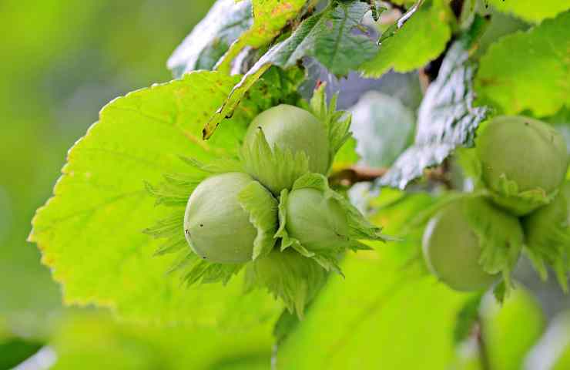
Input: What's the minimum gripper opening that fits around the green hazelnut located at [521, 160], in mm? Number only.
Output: 18
